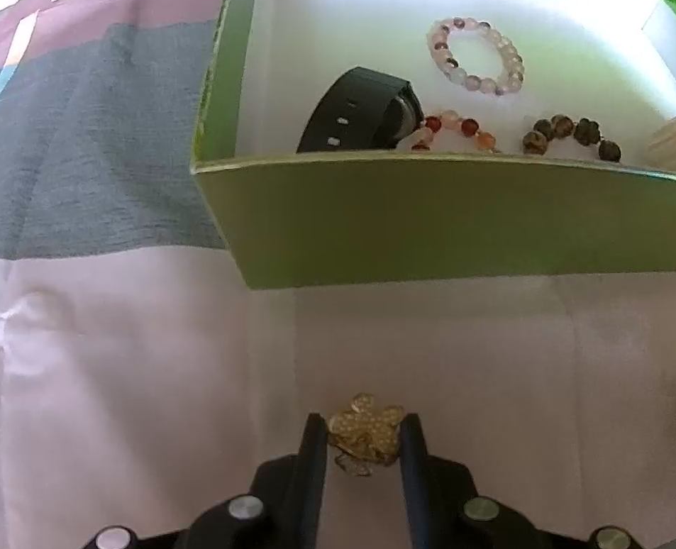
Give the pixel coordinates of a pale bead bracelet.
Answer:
[476, 56]

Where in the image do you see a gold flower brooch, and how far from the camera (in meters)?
[366, 430], 0.117 meters

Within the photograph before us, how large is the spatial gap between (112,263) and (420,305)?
119 millimetres

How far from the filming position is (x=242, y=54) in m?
0.138

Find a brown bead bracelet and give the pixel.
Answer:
(567, 128)

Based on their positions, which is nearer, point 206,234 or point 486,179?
point 486,179

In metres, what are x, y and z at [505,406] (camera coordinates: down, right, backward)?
(0.044, 0.057, -0.136)

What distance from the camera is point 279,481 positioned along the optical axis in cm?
8.6

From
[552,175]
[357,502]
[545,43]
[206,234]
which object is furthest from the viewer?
[545,43]

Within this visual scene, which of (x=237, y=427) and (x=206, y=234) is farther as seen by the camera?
(x=206, y=234)

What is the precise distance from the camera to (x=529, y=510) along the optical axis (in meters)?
0.122

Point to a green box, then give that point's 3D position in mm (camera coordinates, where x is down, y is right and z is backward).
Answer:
(501, 218), at (-16, 44, -113)

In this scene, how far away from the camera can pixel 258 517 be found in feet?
0.234

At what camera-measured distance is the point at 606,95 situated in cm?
19.9

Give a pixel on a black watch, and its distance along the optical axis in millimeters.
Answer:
(360, 108), 119 millimeters

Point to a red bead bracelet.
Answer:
(452,123)

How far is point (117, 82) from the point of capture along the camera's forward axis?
7.75 inches

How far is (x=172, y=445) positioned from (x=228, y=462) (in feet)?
0.067

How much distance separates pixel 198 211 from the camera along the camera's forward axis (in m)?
0.165

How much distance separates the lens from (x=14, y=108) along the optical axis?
0.645ft

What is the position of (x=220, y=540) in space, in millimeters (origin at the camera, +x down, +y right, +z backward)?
(46, -21, -64)

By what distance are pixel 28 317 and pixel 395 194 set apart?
0.152 m

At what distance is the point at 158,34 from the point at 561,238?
236 millimetres
